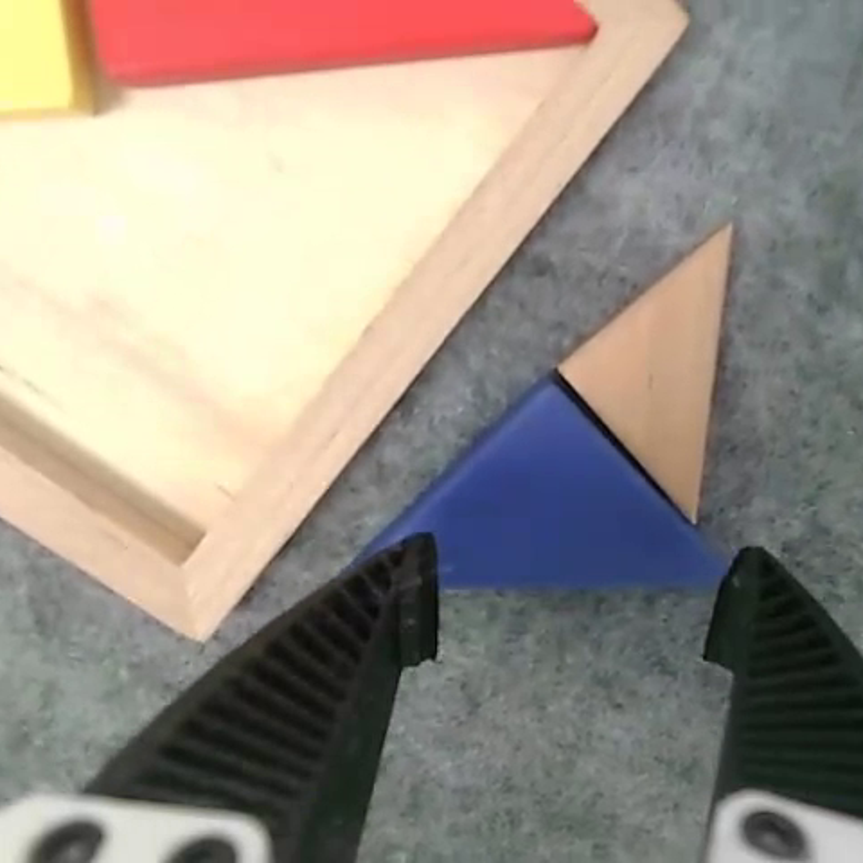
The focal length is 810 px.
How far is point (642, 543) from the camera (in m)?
0.133
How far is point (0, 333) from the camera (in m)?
0.125
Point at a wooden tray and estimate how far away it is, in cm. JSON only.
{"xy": [171, 301], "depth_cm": 12.6}
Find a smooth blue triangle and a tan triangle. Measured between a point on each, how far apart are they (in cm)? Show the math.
Smooth blue triangle: at (547, 504), depth: about 13.0 cm
Tan triangle: at (642, 373), depth: about 12.8 cm
Offset in the image plane: about 2.6 cm
Depth offset = 13.0 - 12.8 = 0.2 cm
Distance = sqrt(offset in the image plane^2 + depth offset^2) = sqrt(2.6^2 + 0.2^2) = 2.6 cm
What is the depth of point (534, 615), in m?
0.143
